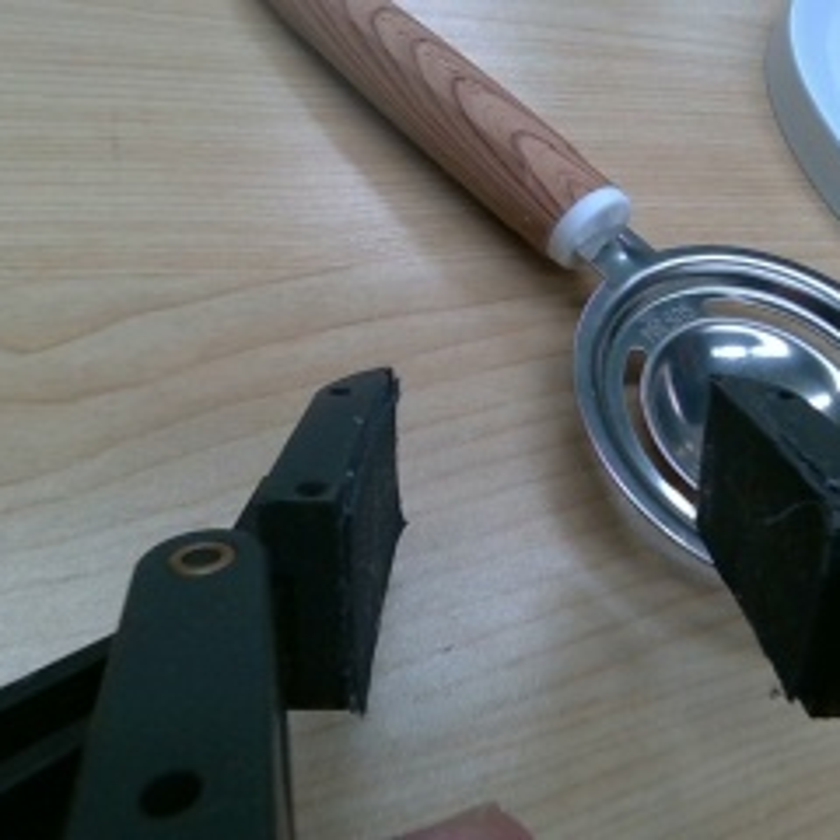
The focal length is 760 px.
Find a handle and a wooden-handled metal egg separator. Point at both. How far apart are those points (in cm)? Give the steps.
Handle: at (488, 141), depth: about 14.8 cm
Wooden-handled metal egg separator: at (701, 313), depth: about 14.1 cm
Offset across the image: about 5.2 cm
Depth offset = 14.8 - 14.1 = 0.7 cm
Distance = sqrt(offset across the image^2 + depth offset^2) = sqrt(5.2^2 + 0.7^2) = 5.2 cm
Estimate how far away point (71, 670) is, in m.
0.067
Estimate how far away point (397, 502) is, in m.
0.118
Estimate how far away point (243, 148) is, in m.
0.159
